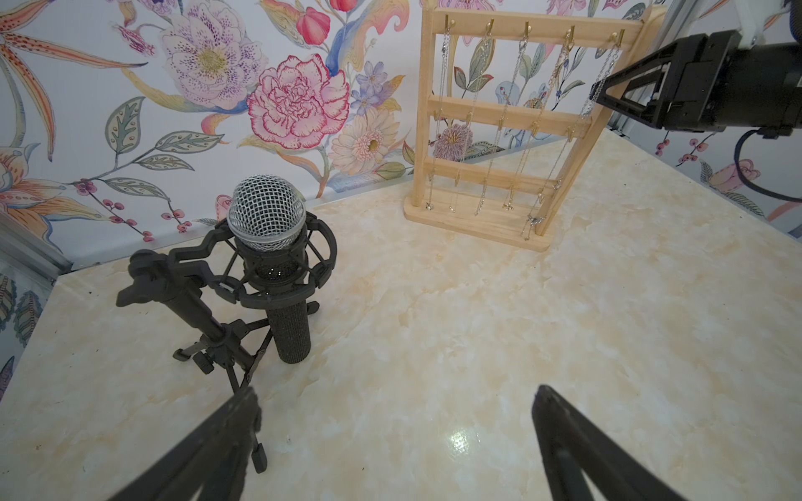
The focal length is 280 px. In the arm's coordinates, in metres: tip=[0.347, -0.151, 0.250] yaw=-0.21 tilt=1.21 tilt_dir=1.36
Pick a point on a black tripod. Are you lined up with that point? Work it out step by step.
Black tripod: at (168, 280)
Spot straight below the gripper: (400, 478)
Error right in the image ≈ -0.159 m
Error up in the image ≈ 0.087 m
Image right, in the arm's axes = (cos(yaw), sin(yaw)) = (cos(-0.21), sin(-0.21)) = (0.978, -0.208)
Image up, in the arm's axes = (-sin(yaw), cos(yaw)) = (0.208, 0.978)
Move = error right × image right + error up × image up = -0.159 × (0.978, -0.208) + 0.087 × (0.208, 0.978) = (-0.137, 0.118) m
New position = tip + move = (0.347, -0.151) + (-0.137, 0.118) = (0.210, -0.033) m
Length of the move = √((-0.137)² + 0.118²) = 0.181 m
Lined up (within 0.02 m)? 0.181 ≥ 0.02, so no
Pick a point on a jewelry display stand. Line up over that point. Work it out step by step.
Jewelry display stand: at (497, 223)
Spot straight below the gripper: (400, 478)
Error right in the image ≈ 0.163 m
Error up in the image ≈ 0.310 m
Image right, in the arm's axes = (cos(yaw), sin(yaw)) = (cos(-0.21), sin(-0.21)) = (0.978, -0.208)
Image up, in the arm's axes = (-sin(yaw), cos(yaw)) = (0.208, 0.978)
Move = error right × image right + error up × image up = 0.163 × (0.978, -0.208) + 0.310 × (0.208, 0.978) = (0.224, 0.269) m
New position = tip + move = (0.347, -0.151) + (0.224, 0.269) = (0.571, 0.118) m
Length of the move = √(0.224² + 0.269²) = 0.350 m
Lined up to begin with (within 0.02 m)? 0.350 ≥ 0.02, so no
